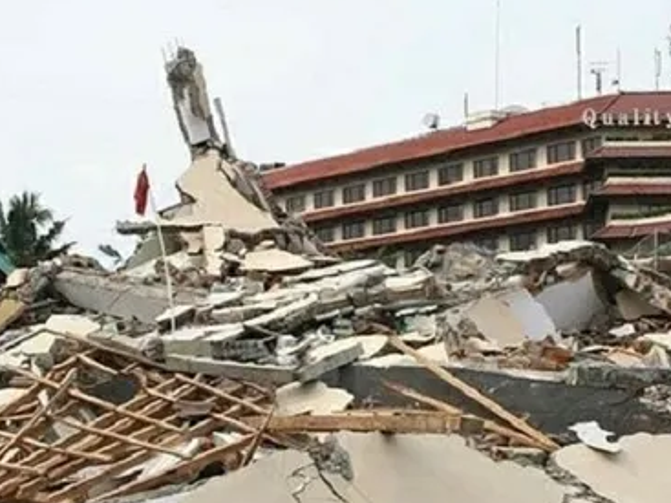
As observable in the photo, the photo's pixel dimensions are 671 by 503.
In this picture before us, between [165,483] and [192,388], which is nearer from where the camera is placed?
[165,483]

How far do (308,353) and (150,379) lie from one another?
1.00 m

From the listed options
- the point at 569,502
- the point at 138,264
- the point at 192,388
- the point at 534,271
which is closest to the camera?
the point at 569,502

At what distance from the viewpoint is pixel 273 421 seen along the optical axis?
7.14m

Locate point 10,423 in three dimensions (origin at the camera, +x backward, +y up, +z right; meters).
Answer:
(-7.93, -1.03, -1.94)

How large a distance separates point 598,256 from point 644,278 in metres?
0.51

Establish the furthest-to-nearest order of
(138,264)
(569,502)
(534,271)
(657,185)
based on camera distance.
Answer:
(657,185)
(138,264)
(534,271)
(569,502)

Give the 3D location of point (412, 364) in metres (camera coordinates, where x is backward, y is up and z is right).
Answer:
(-7.99, -0.68, 0.46)

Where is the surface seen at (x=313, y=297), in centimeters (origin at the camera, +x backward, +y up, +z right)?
(-978, -34, -16)

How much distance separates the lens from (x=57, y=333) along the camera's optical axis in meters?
9.90

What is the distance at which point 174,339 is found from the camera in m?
8.61

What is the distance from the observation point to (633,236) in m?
38.3

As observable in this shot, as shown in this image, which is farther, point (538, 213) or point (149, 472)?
point (538, 213)

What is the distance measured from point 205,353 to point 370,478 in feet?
8.14

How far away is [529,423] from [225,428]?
68.0 inches

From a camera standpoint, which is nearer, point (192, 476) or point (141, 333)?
point (192, 476)

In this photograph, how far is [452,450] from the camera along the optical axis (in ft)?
21.4

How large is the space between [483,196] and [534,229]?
2.06 m

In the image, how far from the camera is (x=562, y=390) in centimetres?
763

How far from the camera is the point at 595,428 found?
721 centimetres

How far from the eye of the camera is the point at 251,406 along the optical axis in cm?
763

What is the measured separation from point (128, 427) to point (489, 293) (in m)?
3.11

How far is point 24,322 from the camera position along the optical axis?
11.3 meters
